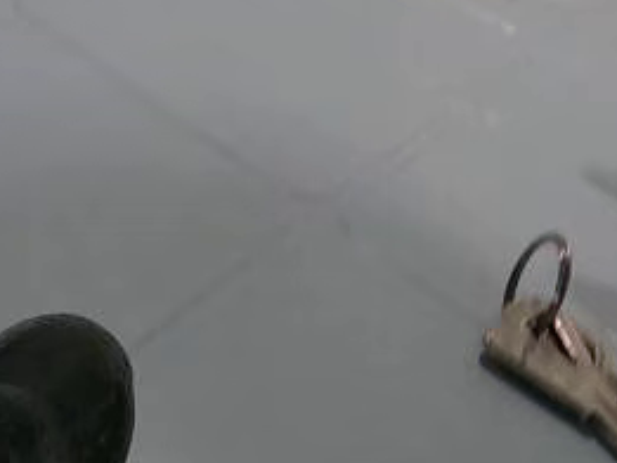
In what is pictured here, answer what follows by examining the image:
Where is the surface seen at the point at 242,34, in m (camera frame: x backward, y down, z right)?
(-0.303, -0.061, -0.020)

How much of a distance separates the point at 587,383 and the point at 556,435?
17 millimetres

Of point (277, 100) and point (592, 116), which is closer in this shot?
point (277, 100)

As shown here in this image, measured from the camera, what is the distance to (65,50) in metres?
0.253

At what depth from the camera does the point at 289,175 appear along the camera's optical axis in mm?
230

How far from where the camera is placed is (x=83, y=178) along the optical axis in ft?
0.662

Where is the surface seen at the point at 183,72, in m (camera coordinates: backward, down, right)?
(-0.264, -0.043, -0.033)

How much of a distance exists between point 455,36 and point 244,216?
0.193 metres

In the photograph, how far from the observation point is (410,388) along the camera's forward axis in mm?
173

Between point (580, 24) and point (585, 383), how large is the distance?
1.045 feet

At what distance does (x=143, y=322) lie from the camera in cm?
16.6

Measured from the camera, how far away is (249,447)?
147 mm

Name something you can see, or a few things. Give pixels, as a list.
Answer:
- rings (542, 272)

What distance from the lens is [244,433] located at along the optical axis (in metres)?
0.150

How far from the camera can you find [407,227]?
8.85 inches

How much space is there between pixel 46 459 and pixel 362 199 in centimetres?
16.1

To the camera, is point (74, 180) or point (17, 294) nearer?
point (17, 294)

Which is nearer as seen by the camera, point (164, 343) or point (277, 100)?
point (164, 343)
